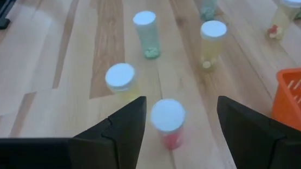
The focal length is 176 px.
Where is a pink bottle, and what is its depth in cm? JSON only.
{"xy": [168, 123], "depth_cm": 12.7}
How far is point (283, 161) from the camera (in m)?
0.054
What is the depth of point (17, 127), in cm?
20.1
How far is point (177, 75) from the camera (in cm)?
22.6
